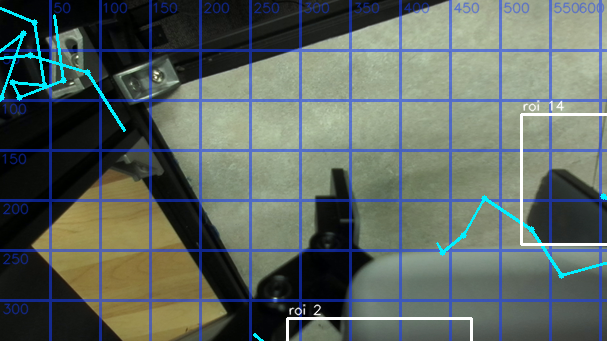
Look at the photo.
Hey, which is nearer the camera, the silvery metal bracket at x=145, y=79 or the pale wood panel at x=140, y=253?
the silvery metal bracket
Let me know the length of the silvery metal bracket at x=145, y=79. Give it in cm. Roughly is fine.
~3 cm
